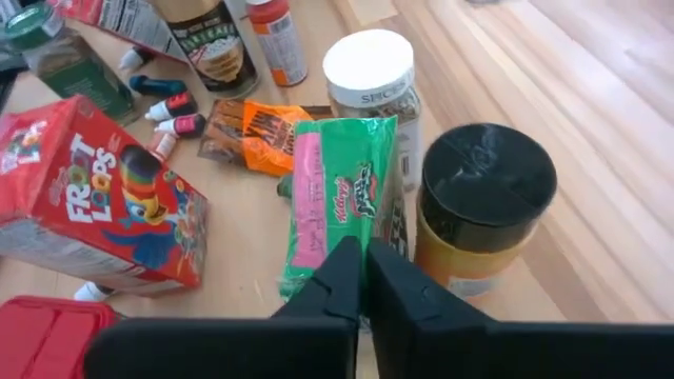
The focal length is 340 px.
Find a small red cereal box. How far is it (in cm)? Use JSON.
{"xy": [103, 214], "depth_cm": 17.0}
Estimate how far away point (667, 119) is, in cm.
24.2
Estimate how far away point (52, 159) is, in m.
0.15
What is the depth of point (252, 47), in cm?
36.6
